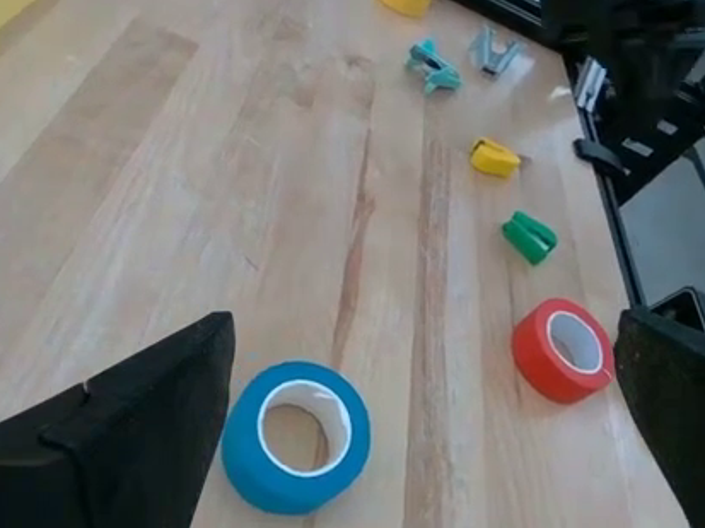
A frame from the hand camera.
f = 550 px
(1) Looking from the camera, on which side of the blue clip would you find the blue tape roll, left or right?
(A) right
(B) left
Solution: (B) left
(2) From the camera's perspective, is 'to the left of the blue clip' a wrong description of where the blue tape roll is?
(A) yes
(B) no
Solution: (B) no
